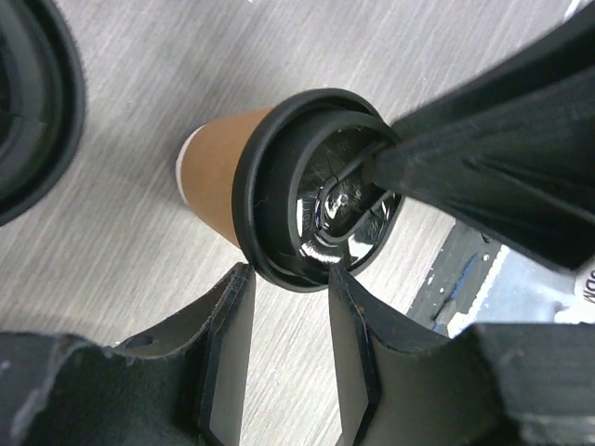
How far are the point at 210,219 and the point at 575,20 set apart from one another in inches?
6.34

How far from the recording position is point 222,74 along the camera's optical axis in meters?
0.216

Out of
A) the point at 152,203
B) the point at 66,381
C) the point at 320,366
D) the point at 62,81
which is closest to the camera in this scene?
the point at 66,381

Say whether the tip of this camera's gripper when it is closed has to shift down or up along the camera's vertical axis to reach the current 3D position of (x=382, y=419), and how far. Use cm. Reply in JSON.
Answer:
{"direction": "down", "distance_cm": 1.7}

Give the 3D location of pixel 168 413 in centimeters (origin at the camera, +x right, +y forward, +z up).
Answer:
(-2.0, 5.7, -3.0)

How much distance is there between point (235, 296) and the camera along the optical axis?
105 mm

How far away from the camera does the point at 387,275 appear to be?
0.344m

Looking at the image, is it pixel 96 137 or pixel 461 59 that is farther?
pixel 461 59

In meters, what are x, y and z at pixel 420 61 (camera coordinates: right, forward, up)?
(0.102, 0.301, 0.136)

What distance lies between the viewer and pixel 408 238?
34.8 cm

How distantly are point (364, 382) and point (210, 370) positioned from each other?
0.100 ft

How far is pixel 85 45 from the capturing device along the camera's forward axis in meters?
0.176

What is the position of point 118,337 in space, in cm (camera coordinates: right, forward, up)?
(-10.9, 22.0, -6.8)

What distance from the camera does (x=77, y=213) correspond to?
0.192 metres

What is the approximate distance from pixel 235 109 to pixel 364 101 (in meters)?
0.100

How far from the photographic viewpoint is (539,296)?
55.0 centimetres

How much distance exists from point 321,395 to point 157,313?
182 mm

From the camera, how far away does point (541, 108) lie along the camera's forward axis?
4.28 inches

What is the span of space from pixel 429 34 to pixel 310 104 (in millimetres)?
219

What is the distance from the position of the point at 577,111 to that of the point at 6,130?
0.494 ft

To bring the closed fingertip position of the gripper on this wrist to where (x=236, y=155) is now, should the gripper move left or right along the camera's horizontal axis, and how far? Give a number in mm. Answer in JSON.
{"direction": "left", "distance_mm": 21}

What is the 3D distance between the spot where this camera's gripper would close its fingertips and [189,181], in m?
0.077

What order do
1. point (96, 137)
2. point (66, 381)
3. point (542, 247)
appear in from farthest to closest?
point (96, 137)
point (542, 247)
point (66, 381)

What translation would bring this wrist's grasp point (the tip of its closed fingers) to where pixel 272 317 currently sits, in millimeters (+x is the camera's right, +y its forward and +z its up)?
(-16, 132, -53)

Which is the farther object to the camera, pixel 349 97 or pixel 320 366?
pixel 320 366

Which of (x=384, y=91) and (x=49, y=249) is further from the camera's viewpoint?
(x=384, y=91)

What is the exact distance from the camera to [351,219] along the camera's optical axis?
15.4 centimetres
